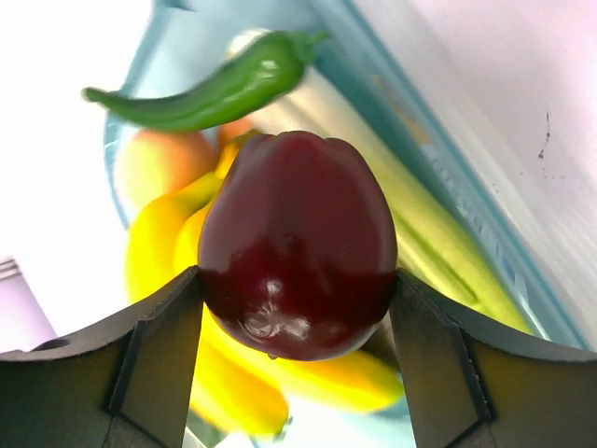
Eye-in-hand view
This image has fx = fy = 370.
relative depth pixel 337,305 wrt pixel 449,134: -9.4cm.
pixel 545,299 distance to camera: 20.5cm.
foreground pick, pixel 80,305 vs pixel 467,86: Pixel 467,86.
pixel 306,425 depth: 38.0cm.
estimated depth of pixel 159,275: 20.3cm.
